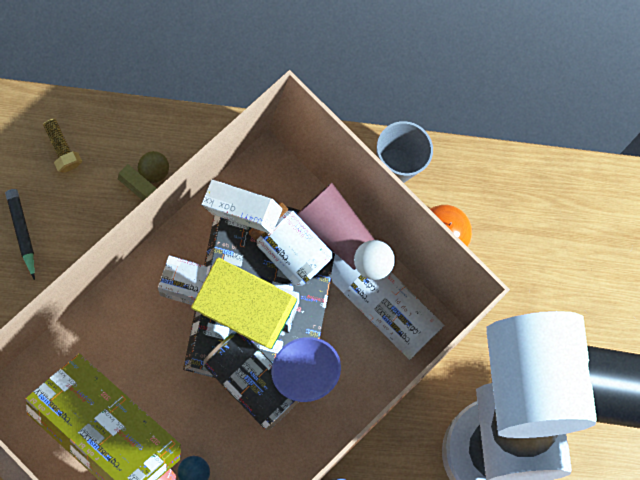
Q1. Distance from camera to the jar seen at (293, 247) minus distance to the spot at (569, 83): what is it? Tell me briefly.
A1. About -0.70 meters.

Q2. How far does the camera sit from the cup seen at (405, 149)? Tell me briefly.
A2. Maybe 2.89 meters.

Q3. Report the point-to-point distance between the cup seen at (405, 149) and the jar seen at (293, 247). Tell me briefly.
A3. Close to 0.30 meters.

